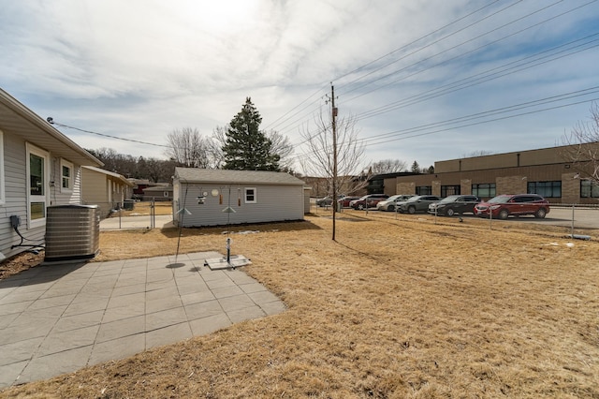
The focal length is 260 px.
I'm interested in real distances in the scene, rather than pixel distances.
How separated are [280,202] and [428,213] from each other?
13.3m

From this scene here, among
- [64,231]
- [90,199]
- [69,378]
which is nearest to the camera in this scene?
[69,378]

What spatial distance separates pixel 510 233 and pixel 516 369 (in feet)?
33.0

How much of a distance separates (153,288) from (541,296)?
21.2 ft

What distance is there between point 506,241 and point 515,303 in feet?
20.0

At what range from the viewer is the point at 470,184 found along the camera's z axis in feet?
109

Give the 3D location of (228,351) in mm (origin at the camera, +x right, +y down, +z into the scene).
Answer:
(-710, 1529, 2598)

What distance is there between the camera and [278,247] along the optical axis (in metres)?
7.95

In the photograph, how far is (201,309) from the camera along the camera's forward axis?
359 cm

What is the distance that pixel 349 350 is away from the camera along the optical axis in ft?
8.71

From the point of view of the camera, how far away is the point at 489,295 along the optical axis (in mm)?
4273

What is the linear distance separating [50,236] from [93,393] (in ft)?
17.2

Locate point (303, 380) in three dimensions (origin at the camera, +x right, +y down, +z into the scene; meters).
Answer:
(0.04, 1.55, 2.21)

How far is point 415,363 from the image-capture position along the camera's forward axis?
2.47 m

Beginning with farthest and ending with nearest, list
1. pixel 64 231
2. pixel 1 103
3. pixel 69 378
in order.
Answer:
pixel 64 231
pixel 1 103
pixel 69 378

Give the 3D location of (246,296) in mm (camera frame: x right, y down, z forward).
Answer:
(-835, 1530, 4082)

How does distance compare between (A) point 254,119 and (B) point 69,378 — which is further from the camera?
(A) point 254,119

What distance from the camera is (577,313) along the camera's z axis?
3672 millimetres

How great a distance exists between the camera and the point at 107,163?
55906 mm

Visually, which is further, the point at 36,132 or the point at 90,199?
the point at 90,199

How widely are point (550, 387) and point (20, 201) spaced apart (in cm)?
1002

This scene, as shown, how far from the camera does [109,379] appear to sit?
2.19m

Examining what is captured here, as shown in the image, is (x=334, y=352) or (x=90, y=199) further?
(x=90, y=199)
